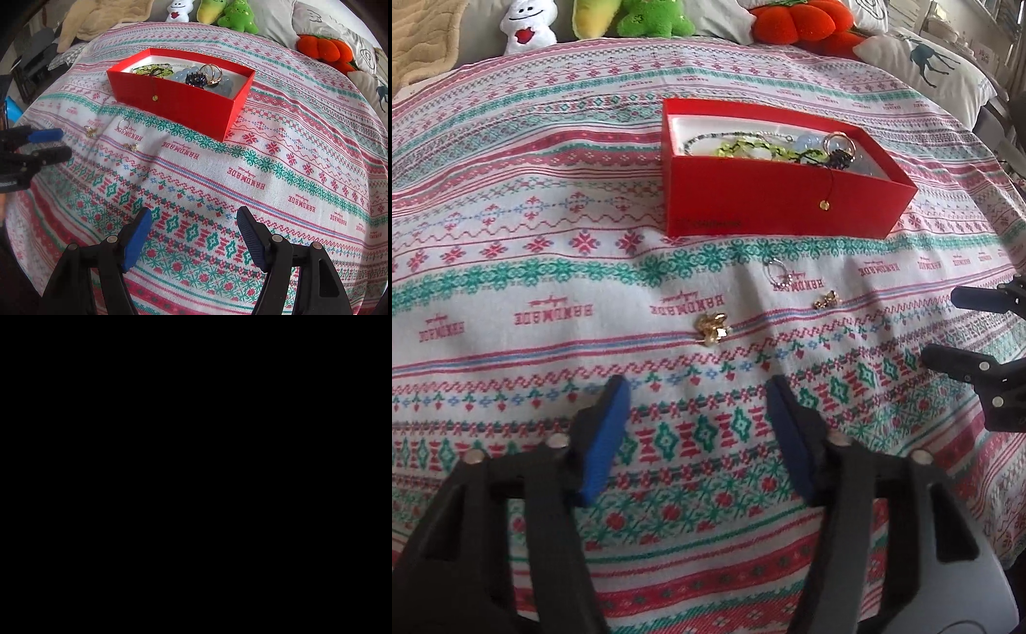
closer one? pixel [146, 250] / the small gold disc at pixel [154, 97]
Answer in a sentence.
That's pixel [146, 250].
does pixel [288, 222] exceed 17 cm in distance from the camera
no
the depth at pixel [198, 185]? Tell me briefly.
13.6 cm or so.
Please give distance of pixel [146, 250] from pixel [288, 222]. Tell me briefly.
Roughly 13.1 cm in a straight line.
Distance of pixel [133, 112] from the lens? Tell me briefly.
Looks like 17.3 cm.
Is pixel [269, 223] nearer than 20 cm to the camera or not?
yes
